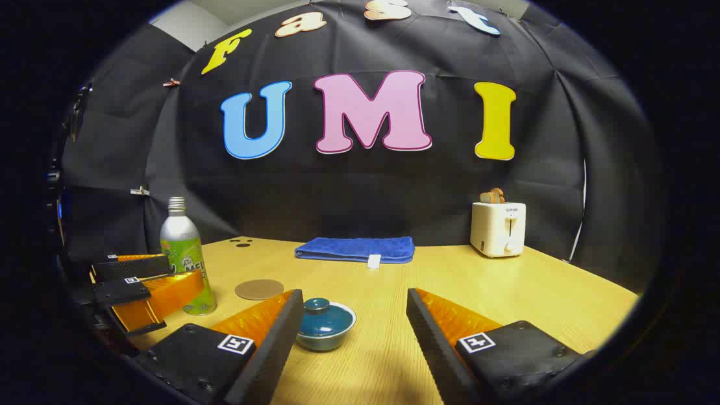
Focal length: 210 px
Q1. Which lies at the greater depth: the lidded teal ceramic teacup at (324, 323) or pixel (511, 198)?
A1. pixel (511, 198)

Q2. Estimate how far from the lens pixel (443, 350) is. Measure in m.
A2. 0.064 m

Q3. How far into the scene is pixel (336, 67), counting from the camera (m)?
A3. 0.583 m

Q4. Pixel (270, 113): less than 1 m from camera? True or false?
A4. true

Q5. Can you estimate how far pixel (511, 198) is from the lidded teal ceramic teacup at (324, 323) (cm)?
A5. 70.5 cm

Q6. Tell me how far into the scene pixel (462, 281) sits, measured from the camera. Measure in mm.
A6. 364 mm

